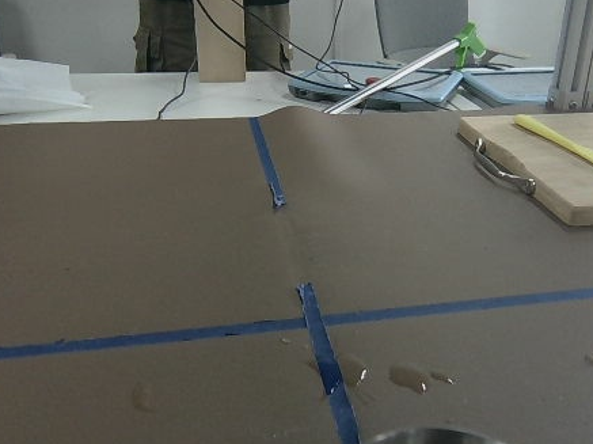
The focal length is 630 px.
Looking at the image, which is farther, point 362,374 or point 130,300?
point 130,300

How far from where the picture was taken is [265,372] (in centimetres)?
32.3

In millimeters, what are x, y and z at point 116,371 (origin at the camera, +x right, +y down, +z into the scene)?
(-90, 75, 326)

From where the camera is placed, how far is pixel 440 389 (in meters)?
0.308

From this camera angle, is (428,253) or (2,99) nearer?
(428,253)

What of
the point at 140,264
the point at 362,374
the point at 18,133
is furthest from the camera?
the point at 18,133

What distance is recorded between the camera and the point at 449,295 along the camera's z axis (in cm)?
38.3

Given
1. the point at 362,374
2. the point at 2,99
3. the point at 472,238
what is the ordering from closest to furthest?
the point at 362,374 → the point at 472,238 → the point at 2,99

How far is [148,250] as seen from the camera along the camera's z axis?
0.439 meters

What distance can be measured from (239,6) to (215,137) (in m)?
0.663

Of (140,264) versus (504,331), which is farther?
(140,264)

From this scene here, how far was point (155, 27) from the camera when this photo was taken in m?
1.612

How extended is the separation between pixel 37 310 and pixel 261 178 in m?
0.230

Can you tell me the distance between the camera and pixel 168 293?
0.389m

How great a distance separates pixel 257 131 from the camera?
67.5 cm

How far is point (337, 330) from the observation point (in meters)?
0.354

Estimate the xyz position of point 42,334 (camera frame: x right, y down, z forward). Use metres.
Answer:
(-0.136, 0.061, 0.355)

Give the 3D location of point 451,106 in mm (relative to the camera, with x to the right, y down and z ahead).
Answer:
(280, -209, 1121)

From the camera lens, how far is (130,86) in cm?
126.4

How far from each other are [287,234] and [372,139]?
0.233 metres

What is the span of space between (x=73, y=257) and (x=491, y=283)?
0.899 ft

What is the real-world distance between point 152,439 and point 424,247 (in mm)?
231

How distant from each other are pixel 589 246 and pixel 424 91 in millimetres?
735
